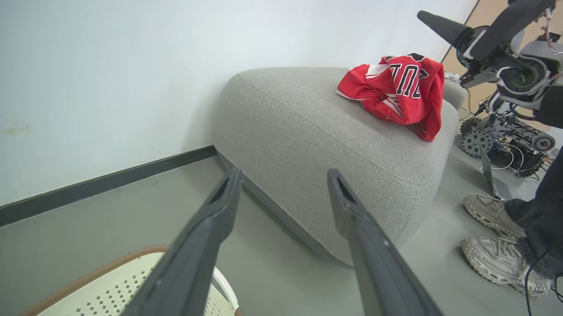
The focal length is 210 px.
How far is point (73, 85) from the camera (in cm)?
35.6
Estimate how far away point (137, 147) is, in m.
0.52
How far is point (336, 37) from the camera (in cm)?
82.0
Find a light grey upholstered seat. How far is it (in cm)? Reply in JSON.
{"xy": [307, 131], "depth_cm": 41.9}
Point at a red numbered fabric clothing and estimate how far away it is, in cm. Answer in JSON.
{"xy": [395, 88], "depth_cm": 39.7}
